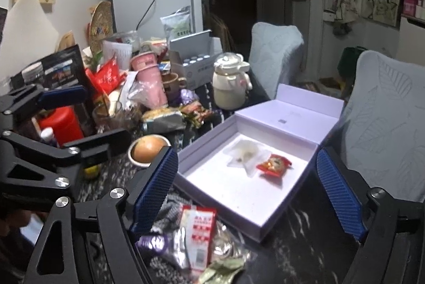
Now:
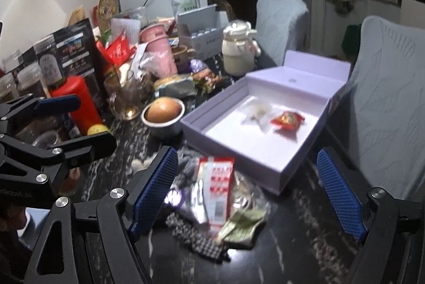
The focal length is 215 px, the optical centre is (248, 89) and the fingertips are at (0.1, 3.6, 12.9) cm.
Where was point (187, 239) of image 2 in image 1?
[169, 281]
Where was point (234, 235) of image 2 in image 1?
[213, 281]
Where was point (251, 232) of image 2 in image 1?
[229, 279]
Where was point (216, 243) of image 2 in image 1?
out of view
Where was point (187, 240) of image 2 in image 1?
[169, 283]
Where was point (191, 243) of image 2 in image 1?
out of view
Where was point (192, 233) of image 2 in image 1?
[174, 277]
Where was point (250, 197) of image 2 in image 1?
[230, 246]
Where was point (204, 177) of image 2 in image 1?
[186, 225]
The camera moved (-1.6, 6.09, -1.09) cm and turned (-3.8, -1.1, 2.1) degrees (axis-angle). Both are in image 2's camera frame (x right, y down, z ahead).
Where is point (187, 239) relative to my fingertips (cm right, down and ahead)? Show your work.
In image 1: (169, 281)
Lens distortion: too large to triangulate
Depth by eye ≈ 22.1 cm
Right of the camera ≈ -7.9 cm
Down from the camera ≈ 19.4 cm
Offset = (right, down, depth) − fingertips = (-7.9, 19.4, 22.1) − (0.1, 3.6, 12.9) = (-8.0, 15.8, 9.2) cm
Would closing now pinch that exact spot? no
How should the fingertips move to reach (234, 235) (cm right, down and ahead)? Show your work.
In image 1: (213, 281)
Lens distortion: too large to triangulate
Depth by eye ≈ 23.3 cm
Right of the camera ≈ -1.8 cm
Down from the camera ≈ 19.1 cm
Offset = (right, down, depth) − fingertips = (-1.8, 19.1, 23.3) − (0.1, 3.6, 12.9) = (-1.9, 15.5, 10.4) cm
Would closing now pinch that exact spot? no
